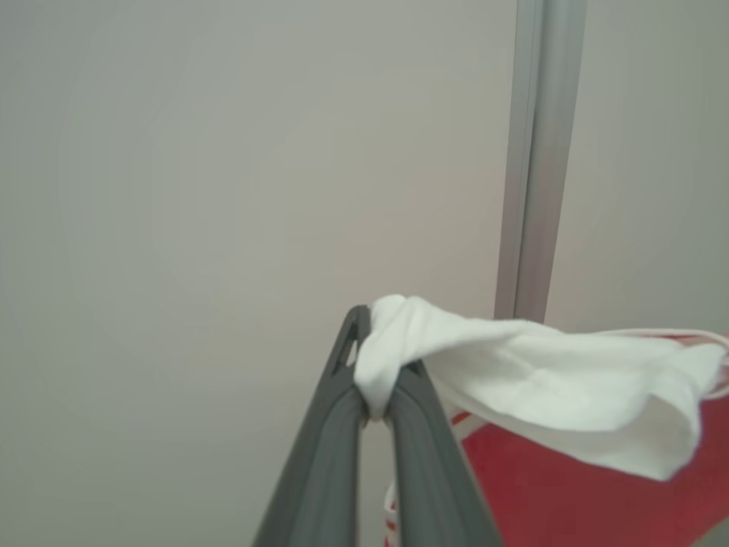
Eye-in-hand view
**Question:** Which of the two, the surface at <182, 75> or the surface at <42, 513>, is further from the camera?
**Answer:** The surface at <42, 513> is further.

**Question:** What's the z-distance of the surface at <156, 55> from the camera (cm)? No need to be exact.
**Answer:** Approximately 27 centimeters.

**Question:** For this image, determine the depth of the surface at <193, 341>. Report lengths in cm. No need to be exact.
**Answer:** I'd estimate 34 centimeters.

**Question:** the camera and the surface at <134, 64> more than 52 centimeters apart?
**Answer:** no

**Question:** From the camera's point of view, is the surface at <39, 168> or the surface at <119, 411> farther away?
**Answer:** The surface at <119, 411>, it's more distant.

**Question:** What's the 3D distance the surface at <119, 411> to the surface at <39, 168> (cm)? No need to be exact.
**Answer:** Somewhere around 22 centimeters.

